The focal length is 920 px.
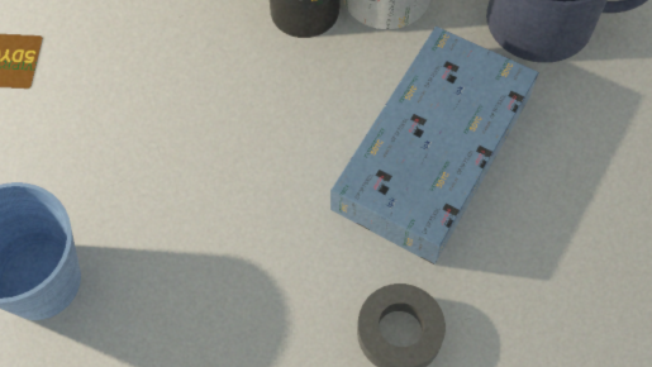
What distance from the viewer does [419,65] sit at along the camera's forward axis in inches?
28.47

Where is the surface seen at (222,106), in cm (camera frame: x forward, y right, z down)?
(75.1, -8.5, -6.3)

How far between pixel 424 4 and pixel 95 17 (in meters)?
0.28

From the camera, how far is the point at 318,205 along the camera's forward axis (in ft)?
2.34

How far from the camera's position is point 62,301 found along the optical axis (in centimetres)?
65.9

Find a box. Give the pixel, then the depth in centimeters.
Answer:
(433,143), 69.3 centimeters

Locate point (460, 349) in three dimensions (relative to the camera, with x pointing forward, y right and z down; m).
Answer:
(0.664, 0.095, 0.118)

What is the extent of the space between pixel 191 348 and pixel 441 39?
0.31 m

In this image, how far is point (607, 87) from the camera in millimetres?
757

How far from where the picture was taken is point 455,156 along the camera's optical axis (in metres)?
0.69

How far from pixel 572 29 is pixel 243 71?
264 millimetres

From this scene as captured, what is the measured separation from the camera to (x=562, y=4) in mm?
697

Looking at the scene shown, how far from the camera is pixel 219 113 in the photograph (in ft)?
2.46

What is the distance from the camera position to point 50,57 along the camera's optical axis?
77.3 cm

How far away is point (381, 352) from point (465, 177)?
0.14m
